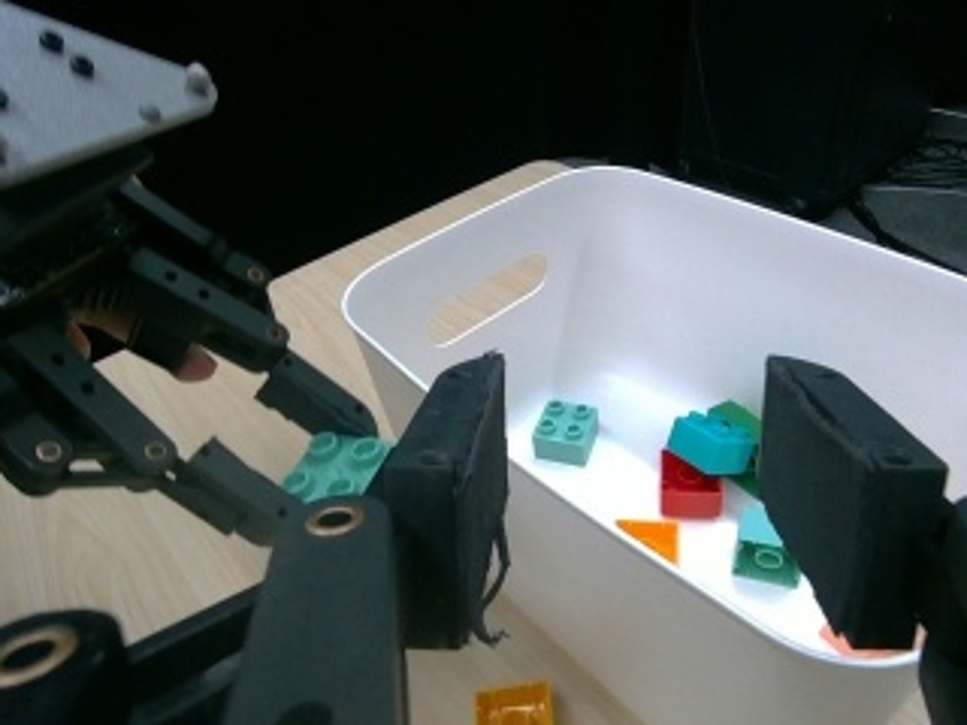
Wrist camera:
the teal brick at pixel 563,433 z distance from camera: 14.9 inches
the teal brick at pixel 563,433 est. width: 1.3 inches
